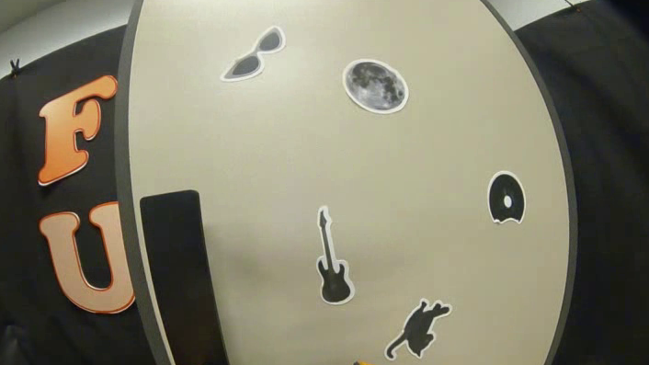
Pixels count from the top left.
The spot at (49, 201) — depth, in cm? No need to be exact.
about 47 cm
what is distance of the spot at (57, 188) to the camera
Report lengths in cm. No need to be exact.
about 48 cm
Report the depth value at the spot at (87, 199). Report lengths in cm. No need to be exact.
about 50 cm
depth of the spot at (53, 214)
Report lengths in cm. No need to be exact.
about 47 cm
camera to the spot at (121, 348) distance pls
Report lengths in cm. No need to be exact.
about 47 cm
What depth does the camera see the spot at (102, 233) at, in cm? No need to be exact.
about 50 cm
